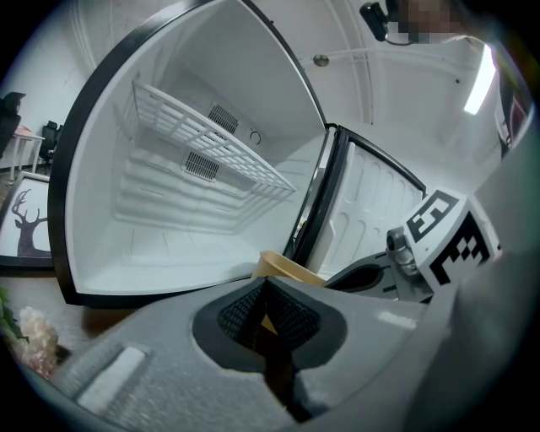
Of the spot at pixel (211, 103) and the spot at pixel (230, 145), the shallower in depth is the spot at pixel (230, 145).
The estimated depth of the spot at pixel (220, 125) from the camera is 297 millimeters.
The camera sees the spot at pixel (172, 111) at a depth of 108 millimeters.
